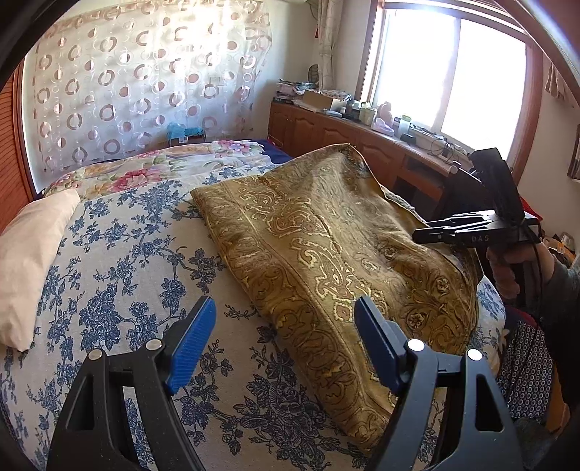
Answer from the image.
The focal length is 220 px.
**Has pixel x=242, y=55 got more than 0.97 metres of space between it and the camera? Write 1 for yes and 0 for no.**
1

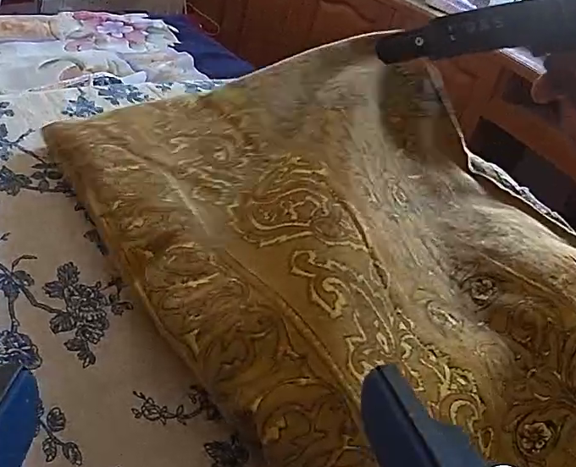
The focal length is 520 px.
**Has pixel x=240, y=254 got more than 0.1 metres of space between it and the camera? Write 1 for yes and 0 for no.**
1

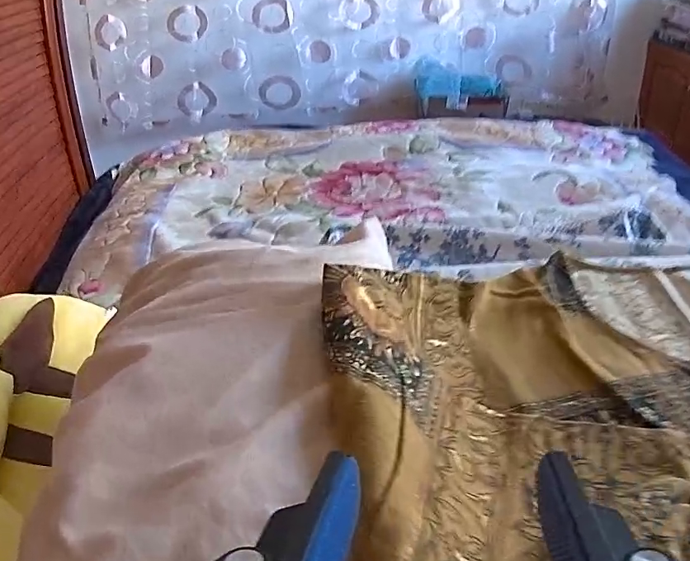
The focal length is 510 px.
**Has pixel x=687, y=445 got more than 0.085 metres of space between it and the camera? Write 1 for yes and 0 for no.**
1

